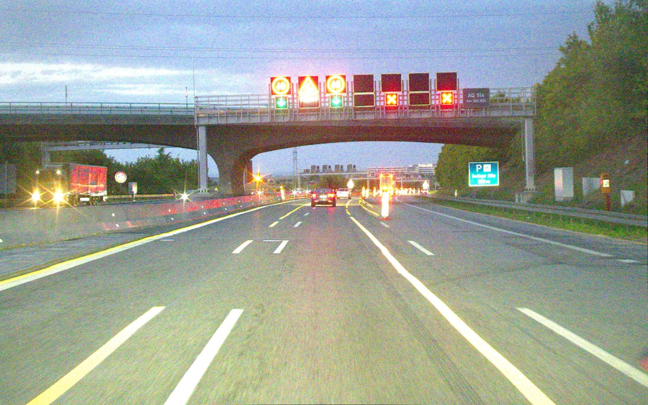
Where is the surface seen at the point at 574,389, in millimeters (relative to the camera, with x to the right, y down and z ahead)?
(1895, 1425, 8678)

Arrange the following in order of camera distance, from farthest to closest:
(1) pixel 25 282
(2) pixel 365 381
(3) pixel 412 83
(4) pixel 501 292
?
(3) pixel 412 83 > (1) pixel 25 282 > (4) pixel 501 292 > (2) pixel 365 381

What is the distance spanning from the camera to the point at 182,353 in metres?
10.5

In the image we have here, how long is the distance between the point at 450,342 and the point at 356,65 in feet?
213

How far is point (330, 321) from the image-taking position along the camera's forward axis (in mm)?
13038

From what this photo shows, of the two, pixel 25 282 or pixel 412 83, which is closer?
pixel 25 282

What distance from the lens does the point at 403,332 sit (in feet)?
39.5

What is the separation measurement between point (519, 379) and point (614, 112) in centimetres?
7119

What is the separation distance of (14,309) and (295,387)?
250 inches

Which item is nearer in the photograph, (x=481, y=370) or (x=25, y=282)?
(x=481, y=370)

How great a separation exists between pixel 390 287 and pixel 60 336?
6961mm

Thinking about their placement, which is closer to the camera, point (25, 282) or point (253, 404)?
point (253, 404)

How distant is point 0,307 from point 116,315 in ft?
6.18

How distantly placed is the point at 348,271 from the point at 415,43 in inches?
2195

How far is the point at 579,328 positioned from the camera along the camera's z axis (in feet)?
40.9

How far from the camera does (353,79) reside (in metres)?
75.2

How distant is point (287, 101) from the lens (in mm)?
75462

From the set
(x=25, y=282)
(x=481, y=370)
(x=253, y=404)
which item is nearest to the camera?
(x=253, y=404)

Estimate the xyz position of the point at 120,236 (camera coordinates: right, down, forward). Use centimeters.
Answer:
(-550, 104, 3157)

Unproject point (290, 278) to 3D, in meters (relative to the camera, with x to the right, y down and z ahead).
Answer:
(-0.52, 1.32, 19.09)

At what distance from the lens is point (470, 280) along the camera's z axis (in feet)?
61.2

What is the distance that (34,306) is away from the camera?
1452 cm

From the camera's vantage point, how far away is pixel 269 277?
19.3 metres
